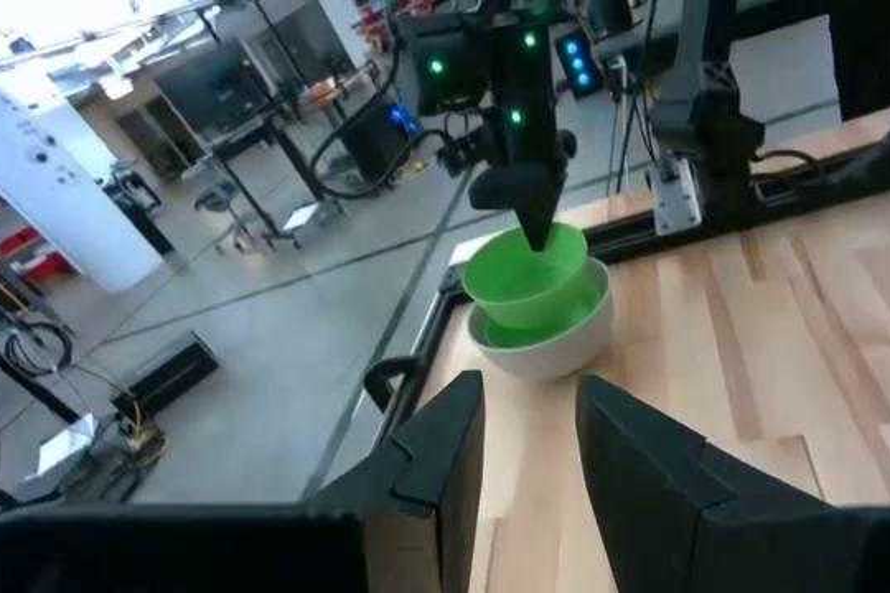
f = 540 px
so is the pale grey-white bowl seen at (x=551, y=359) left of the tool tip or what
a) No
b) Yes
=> a) No
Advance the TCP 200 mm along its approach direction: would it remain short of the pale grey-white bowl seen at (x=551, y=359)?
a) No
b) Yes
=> b) Yes
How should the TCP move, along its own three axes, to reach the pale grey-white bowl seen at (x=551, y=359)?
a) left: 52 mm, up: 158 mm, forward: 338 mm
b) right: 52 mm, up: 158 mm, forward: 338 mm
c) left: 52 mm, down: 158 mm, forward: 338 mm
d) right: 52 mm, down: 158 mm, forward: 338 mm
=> d) right: 52 mm, down: 158 mm, forward: 338 mm
